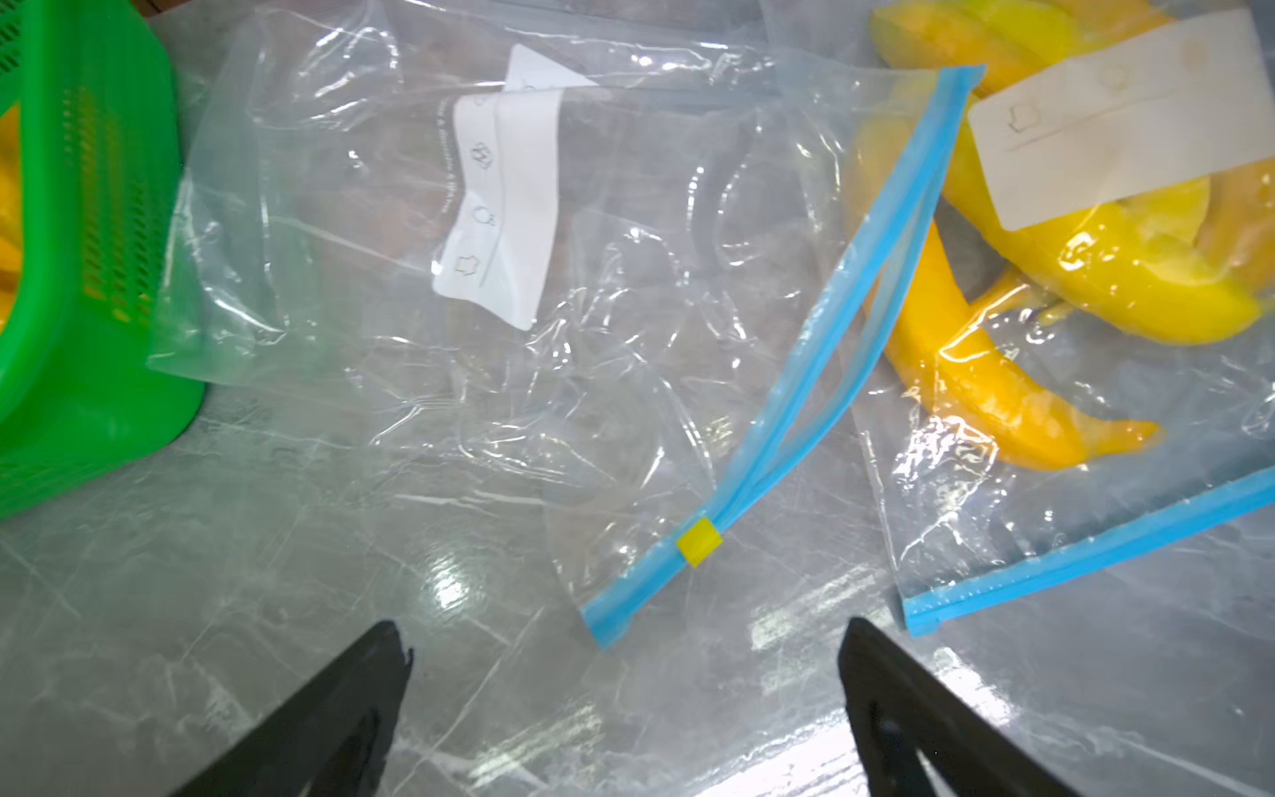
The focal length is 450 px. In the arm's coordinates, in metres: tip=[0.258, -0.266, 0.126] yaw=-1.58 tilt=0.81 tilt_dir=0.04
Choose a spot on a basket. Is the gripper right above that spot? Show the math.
Basket: at (99, 186)
Spot straight below the gripper: (638, 601)
Error right in the picture ≈ -0.253 m
Error up in the picture ≈ 0.173 m
Picture right, in the arm's axes = (cos(yaw), sin(yaw)) = (cos(-1.58), sin(-1.58)) = (-0.009, -1.000)
Picture up, in the arm's axes = (-sin(yaw), cos(yaw)) = (1.000, -0.009)
Move = error right × picture right + error up × picture up = -0.253 × (-0.009, -1.000) + 0.173 × (1.000, -0.009) = (0.175, 0.251) m
Goal = tip + move = (0.258, -0.266) + (0.175, 0.251) = (0.433, -0.015) m
Length of the move = √(0.175² + 0.251²) = 0.306 m
Lined up (within 0.02 m)? 0.306 ≥ 0.02, so no
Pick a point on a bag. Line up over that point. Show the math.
Bag: at (515, 236)
Spot straight below the gripper: (638, 601)
Error right in the picture ≈ -0.057 m
Error up in the picture ≈ 0.156 m
Picture right, in the arm's axes = (cos(yaw), sin(yaw)) = (cos(-1.58), sin(-1.58)) = (-0.009, -1.000)
Picture up, in the arm's axes = (-sin(yaw), cos(yaw)) = (1.000, -0.009)
Move = error right × picture right + error up × picture up = -0.057 × (-0.009, -1.000) + 0.156 × (1.000, -0.009) = (0.157, 0.056) m
Goal = tip + move = (0.258, -0.266) + (0.157, 0.056) = (0.415, -0.210) m
Length of the move = √(0.157² + 0.056²) = 0.167 m
Lined up before the move (within 0.02 m)? 0.167 ≥ 0.02, so no
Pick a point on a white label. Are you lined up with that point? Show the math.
White label: at (1149, 114)
Spot straight below the gripper: (638, 601)
Error right in the picture ≈ 0.187 m
Error up in the picture ≈ 0.156 m
Picture right, in the arm's axes = (cos(yaw), sin(yaw)) = (cos(-1.58), sin(-1.58)) = (-0.009, -1.000)
Picture up, in the arm's axes = (-sin(yaw), cos(yaw)) = (1.000, -0.009)
Move = error right × picture right + error up × picture up = 0.187 × (-0.009, -1.000) + 0.156 × (1.000, -0.009) = (0.154, -0.188) m
Goal = tip + move = (0.258, -0.266) + (0.154, -0.188) = (0.412, -0.454) m
Length of the move = √(0.154² + (-0.188)²) = 0.243 m
Lined up (within 0.02 m)? 0.243 ≥ 0.02, so no
